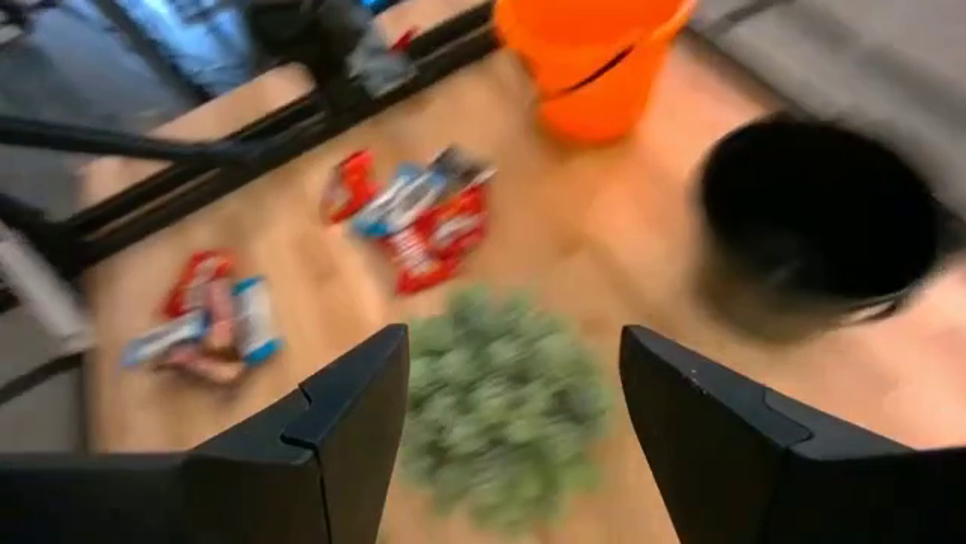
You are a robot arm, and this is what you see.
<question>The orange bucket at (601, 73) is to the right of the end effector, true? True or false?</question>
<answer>true</answer>
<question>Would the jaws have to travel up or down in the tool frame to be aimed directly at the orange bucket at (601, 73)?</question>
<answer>You'd move up.</answer>
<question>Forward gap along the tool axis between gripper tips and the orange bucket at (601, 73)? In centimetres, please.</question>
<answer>About 33.2cm, forward only.</answer>
